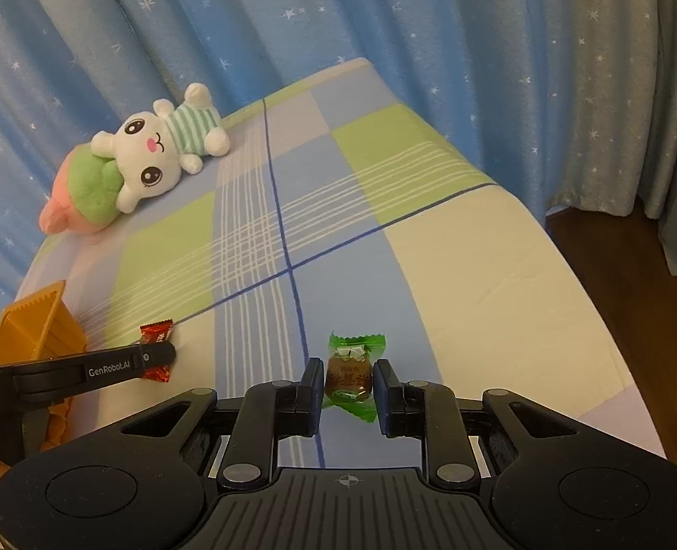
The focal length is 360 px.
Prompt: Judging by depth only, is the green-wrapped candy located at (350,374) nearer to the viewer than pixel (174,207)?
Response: yep

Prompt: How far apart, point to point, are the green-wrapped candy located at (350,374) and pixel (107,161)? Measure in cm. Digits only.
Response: 47.7

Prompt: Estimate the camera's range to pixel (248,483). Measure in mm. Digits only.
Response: 54

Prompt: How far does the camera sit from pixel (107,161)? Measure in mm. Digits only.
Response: 422

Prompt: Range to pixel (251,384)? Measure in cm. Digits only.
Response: 22.8

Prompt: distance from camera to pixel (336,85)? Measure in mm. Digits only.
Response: 466

